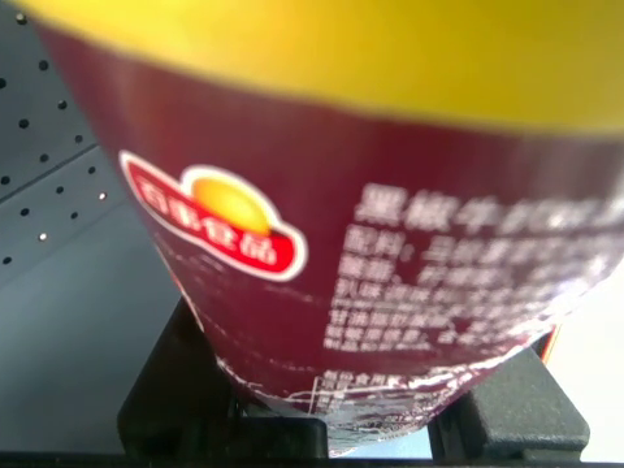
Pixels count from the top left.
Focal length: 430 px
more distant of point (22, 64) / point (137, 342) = point (137, 342)
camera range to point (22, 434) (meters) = 0.30
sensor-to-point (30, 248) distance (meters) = 0.27
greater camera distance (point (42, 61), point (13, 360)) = point (13, 360)
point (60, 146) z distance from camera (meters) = 0.26
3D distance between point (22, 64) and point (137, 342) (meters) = 0.23
